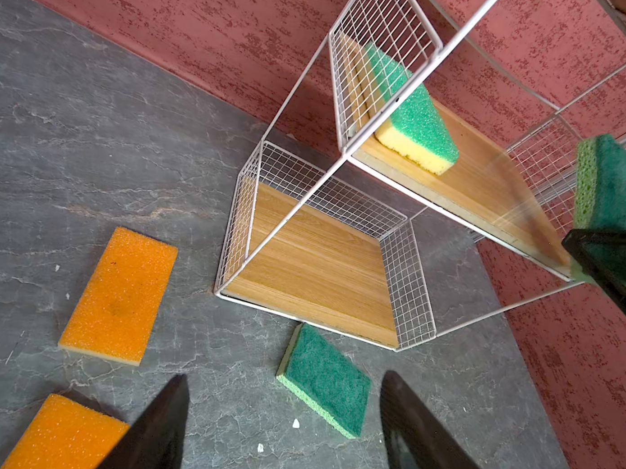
Q: If you were aiming the camera, would you swing it left or right to put the orange sponge at 108,329 dead centre?
(A) left
(B) right
A: (A) left
Q: Suppose the rectangular green sponge at 319,374 gets carried past the orange sponge at 108,329 to its far side. Would it go right or left across the image?
(A) right
(B) left
A: (B) left
